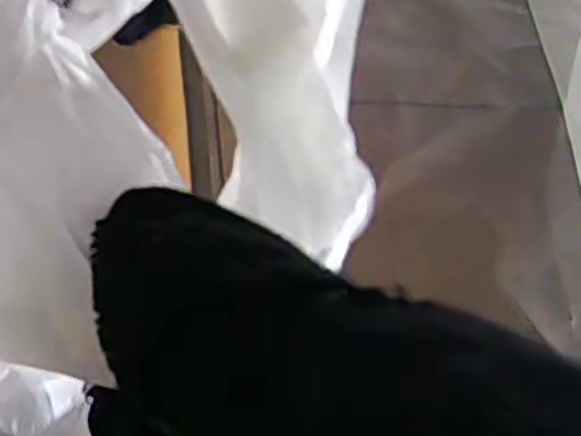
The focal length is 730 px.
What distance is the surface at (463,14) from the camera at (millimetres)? about 798 mm
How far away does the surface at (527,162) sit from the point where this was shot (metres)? about 0.731 m
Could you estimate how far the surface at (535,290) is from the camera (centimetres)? about 66.7 cm
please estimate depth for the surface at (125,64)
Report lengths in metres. about 0.648 m
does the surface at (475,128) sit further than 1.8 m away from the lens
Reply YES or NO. NO
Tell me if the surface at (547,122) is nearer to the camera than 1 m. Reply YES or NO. YES
